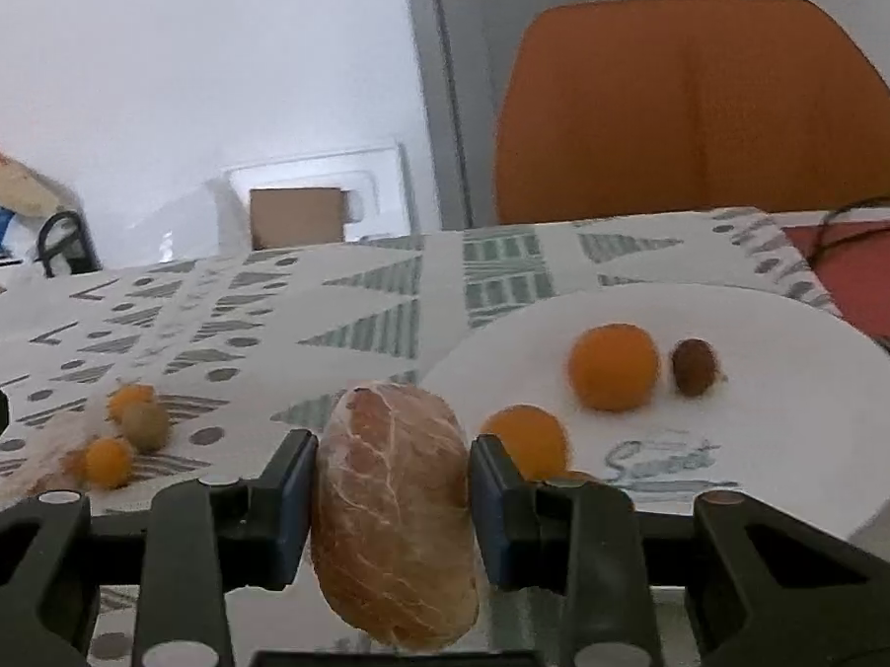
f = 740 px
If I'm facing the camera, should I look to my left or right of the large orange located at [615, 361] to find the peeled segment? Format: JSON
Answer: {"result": "right"}
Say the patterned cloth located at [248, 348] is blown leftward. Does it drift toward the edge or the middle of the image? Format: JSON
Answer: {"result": "the edge"}
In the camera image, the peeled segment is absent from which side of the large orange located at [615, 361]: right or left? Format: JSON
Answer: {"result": "right"}
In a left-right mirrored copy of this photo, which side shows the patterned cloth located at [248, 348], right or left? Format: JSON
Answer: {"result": "right"}
